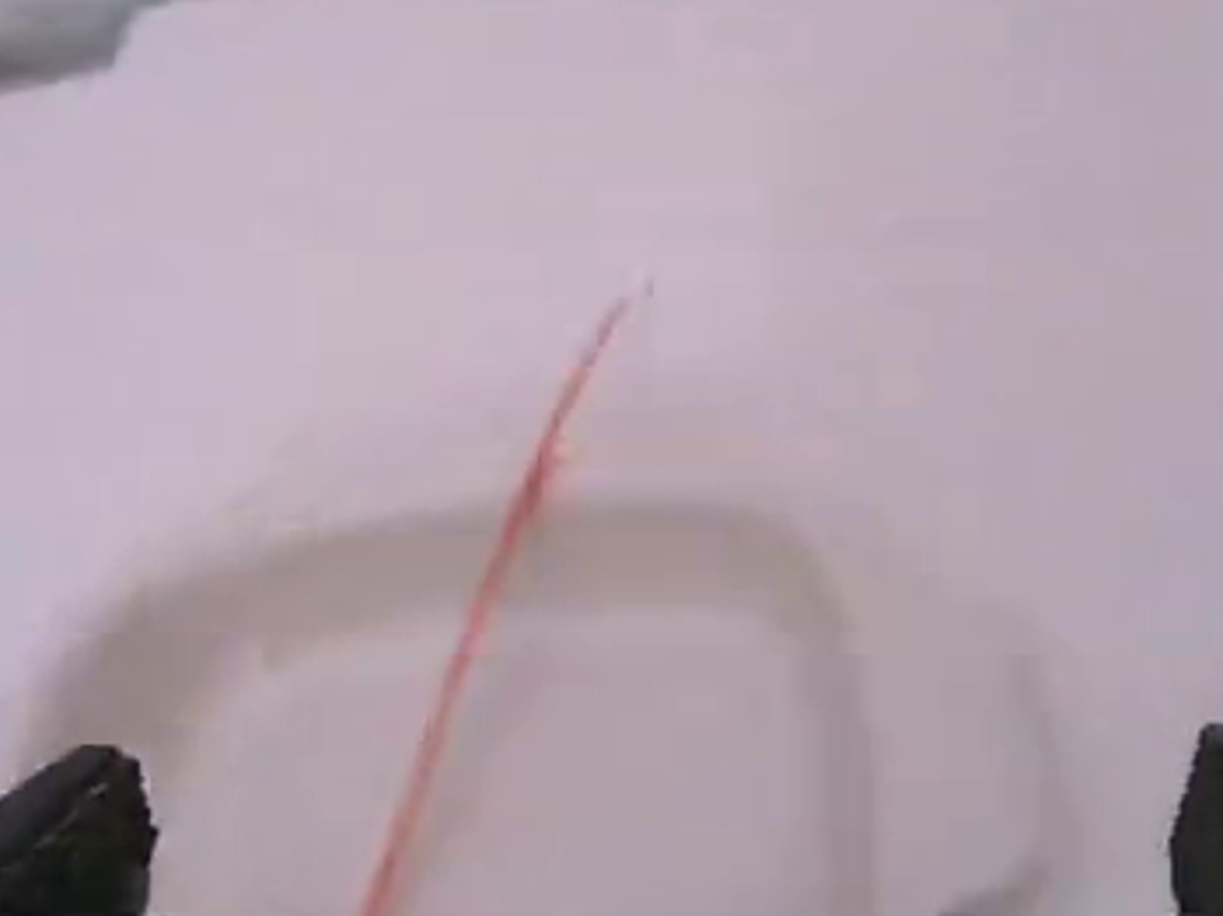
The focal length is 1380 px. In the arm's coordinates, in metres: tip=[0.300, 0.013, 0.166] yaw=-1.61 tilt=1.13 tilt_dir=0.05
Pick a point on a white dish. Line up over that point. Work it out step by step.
White dish: pixel (934, 721)
Spot straight below the gripper: below the picture
Gap right in the picture ≈ 0.018 m
Gap up in the picture ≈ 0.073 m
Picture right, in the arm's axes = (cos(yaw), sin(yaw)) = (cos(-1.61), sin(-1.61)) = (-0.039, -0.999)
Picture up, in the arm's axes = (-sin(yaw), cos(yaw)) = (0.999, -0.039)
Move = gap right · picture right + gap up · picture up = 0.018 · (-0.039, -0.999) + 0.073 · (0.999, -0.039) = (0.072, -0.021) m
Target = tip + move = (0.300, 0.013) + (0.072, -0.021) = (0.372, -0.008) m
Distance to move = √(0.072² + (-0.021)²) = 0.075 m
Already lined up (within 0.02 m)? 0.075 ≥ 0.02, so no
